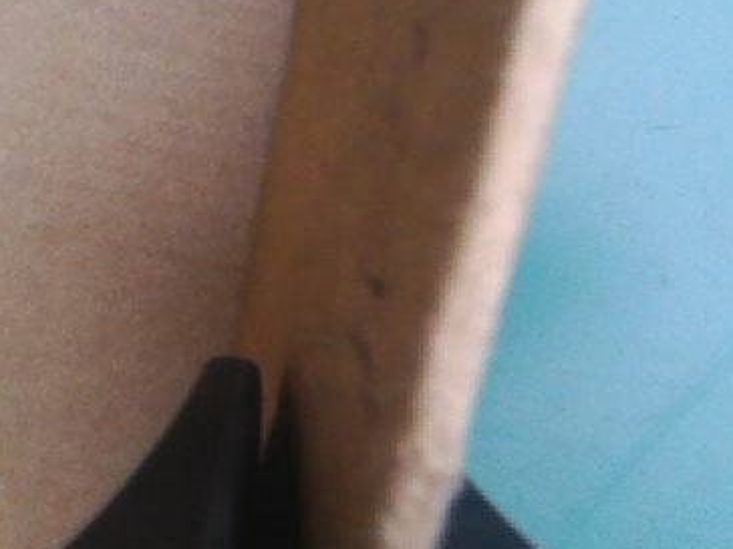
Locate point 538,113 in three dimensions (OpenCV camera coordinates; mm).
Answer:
(11, -10, 63)

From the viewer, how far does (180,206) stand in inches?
6.34

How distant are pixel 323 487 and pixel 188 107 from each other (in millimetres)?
85

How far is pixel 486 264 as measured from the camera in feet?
0.21

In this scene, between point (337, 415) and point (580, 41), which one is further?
point (580, 41)

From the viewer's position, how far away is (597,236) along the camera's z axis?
16.7 cm

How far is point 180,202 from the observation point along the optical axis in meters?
0.16

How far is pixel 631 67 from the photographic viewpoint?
16.1 centimetres

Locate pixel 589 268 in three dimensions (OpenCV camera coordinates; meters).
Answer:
(0.036, -0.001, 0.169)

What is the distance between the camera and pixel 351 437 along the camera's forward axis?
0.08 metres

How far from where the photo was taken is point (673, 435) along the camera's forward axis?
176mm

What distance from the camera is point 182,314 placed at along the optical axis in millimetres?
166

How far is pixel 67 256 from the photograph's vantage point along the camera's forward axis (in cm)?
16.2

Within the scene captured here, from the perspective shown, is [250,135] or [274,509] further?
[250,135]

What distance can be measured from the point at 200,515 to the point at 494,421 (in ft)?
0.32

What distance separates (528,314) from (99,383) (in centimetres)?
7.3

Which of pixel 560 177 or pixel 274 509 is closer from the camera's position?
pixel 274 509

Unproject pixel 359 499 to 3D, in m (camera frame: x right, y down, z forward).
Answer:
(-0.001, 0.017, 0.077)

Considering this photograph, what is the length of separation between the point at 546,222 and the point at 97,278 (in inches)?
2.94

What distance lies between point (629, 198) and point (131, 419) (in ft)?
0.30
